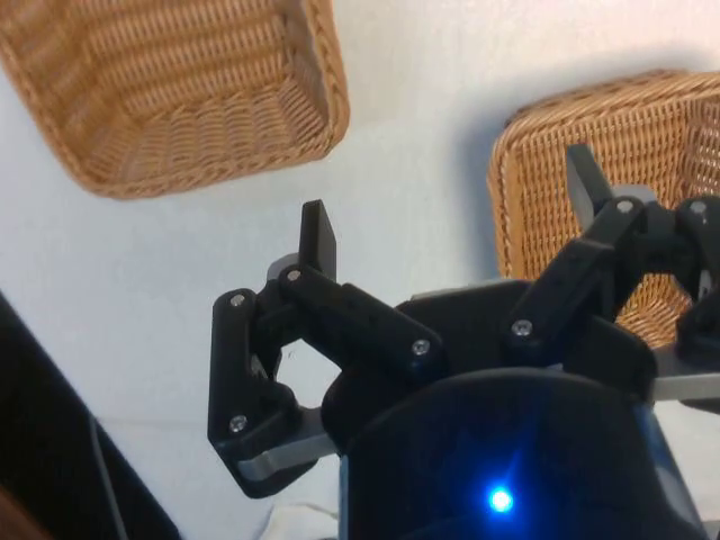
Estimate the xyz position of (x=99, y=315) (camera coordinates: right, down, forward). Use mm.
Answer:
(-245, 31, 642)

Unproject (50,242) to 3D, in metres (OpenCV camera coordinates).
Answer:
(-0.264, -0.034, 0.584)

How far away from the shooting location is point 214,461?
2.659 feet

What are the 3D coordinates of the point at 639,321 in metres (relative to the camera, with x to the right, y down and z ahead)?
(0.267, 0.038, 0.664)

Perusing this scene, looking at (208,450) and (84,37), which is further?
(208,450)

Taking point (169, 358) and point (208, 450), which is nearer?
point (169, 358)

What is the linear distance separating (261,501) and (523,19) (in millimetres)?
654

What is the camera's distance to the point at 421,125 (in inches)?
20.88

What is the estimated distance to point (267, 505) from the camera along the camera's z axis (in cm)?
88.3

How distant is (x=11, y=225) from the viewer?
0.570 metres

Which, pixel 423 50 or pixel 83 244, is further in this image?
pixel 83 244

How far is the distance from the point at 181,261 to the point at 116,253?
0.179 ft

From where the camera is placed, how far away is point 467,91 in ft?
1.687

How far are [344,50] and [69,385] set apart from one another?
1.481 feet

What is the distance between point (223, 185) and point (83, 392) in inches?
11.97

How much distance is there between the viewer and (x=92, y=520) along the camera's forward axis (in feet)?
3.495

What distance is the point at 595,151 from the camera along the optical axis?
0.541 m

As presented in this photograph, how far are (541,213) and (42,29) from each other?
15.52 inches

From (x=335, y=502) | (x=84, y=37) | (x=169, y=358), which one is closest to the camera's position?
(x=84, y=37)

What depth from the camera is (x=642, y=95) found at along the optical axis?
452 mm

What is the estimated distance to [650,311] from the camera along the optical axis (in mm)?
662

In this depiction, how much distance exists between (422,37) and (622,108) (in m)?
0.145

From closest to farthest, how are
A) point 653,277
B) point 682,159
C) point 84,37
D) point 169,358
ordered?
point 84,37
point 682,159
point 653,277
point 169,358
